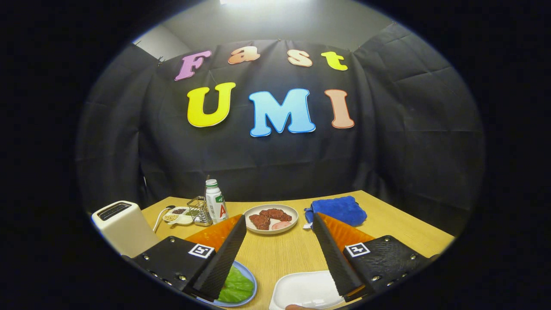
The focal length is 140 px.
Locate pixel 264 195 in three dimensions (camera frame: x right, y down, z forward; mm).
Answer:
(-85, 219, 752)

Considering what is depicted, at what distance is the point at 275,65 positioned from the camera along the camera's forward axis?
0.705 meters

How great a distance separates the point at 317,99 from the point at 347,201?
2.122ft

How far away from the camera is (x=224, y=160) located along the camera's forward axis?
28.30 inches

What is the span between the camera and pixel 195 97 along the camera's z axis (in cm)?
67.7

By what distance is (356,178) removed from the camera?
0.799 meters

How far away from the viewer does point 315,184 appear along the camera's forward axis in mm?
767

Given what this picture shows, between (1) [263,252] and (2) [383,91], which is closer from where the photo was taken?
(1) [263,252]

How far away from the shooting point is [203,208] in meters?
0.433

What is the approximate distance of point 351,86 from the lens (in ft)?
2.461

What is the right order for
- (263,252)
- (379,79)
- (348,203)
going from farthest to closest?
1. (379,79)
2. (348,203)
3. (263,252)

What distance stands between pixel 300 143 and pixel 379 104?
65.6 centimetres

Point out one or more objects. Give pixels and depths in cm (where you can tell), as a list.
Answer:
- wooden table (284, 254): 29.1 cm
- blue plate (251, 277)

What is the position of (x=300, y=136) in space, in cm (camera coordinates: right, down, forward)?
(10.9, -14.7, 74.2)

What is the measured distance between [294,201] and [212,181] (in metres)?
0.393

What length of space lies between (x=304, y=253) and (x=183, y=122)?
92.3 cm

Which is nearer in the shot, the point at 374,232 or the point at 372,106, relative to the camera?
the point at 374,232

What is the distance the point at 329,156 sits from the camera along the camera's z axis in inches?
30.02
